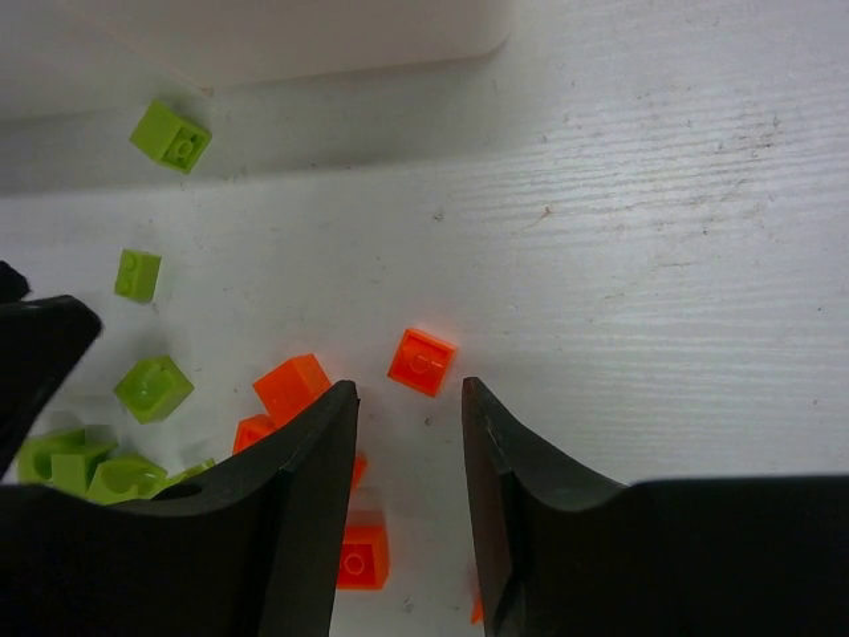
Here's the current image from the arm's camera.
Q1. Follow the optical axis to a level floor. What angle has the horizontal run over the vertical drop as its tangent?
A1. approx. 12°

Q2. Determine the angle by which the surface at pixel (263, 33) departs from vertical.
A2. approx. 6°

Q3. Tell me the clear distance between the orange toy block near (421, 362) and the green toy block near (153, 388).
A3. approx. 7.1cm

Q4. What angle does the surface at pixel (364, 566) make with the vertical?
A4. approx. 86°

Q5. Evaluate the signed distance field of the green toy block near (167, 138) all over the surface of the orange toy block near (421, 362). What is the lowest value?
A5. approx. 9.2cm

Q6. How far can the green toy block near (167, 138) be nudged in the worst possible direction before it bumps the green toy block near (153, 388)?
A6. approx. 6.2cm

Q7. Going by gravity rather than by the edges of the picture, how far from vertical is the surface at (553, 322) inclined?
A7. approx. 90°

